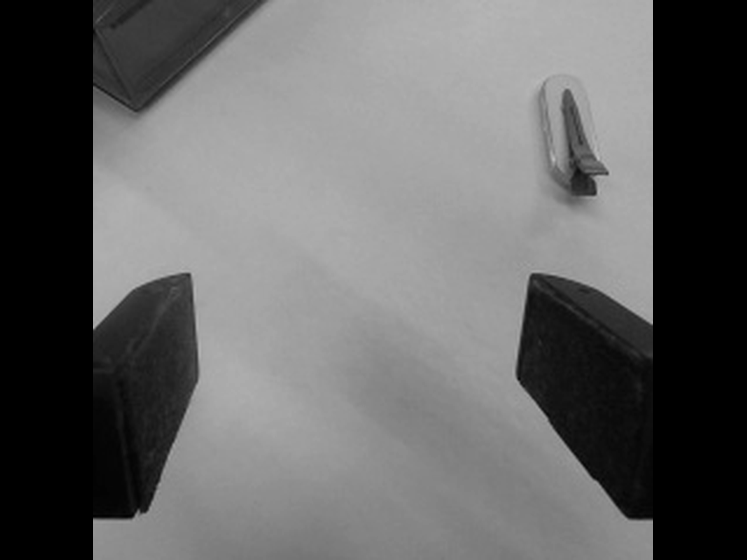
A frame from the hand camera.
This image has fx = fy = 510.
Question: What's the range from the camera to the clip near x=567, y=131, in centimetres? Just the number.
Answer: 16.8

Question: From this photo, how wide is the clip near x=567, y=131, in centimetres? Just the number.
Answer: 1.6

